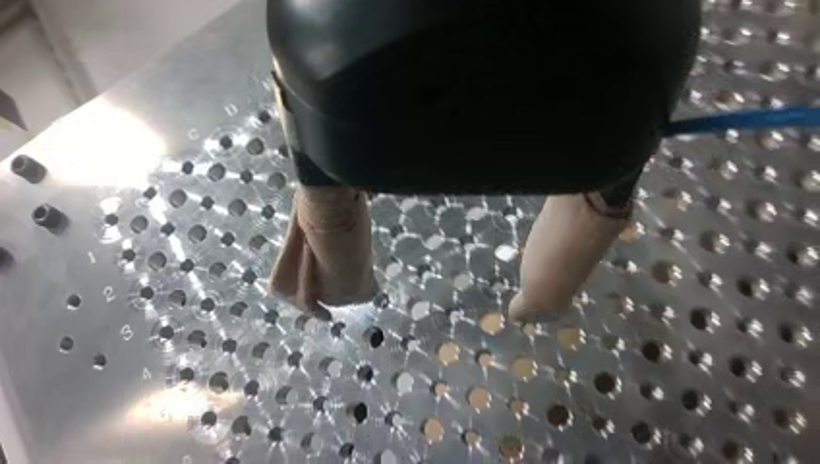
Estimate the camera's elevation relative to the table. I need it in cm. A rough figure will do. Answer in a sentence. The lens's height over the table is 22 cm.
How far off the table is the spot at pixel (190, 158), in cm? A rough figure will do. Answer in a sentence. Measured up from the table, the spot at pixel (190, 158) is at 0 cm.
